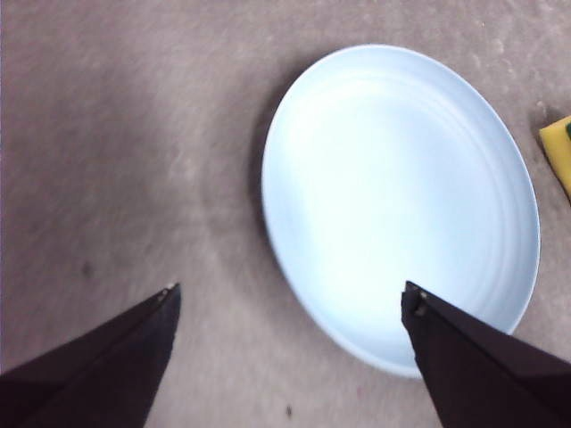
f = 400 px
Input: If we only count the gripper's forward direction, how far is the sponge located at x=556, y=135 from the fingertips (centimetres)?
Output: about 21.3 centimetres
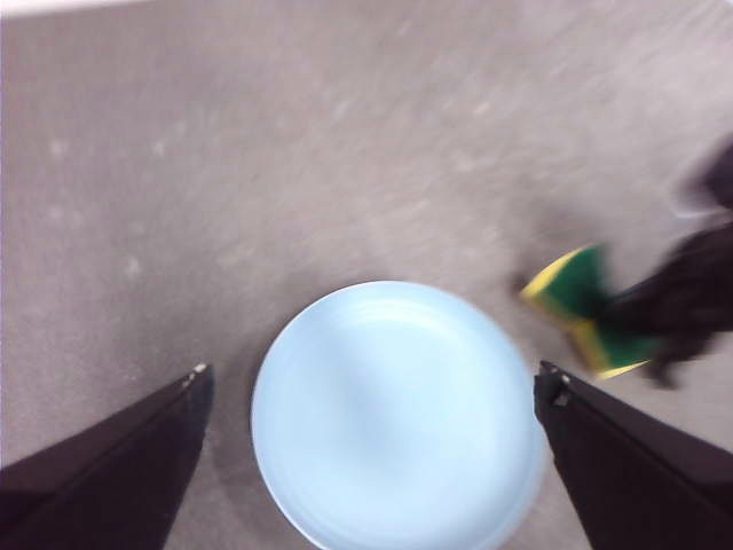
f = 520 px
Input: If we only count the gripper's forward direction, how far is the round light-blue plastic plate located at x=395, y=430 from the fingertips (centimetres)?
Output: about 19.3 centimetres
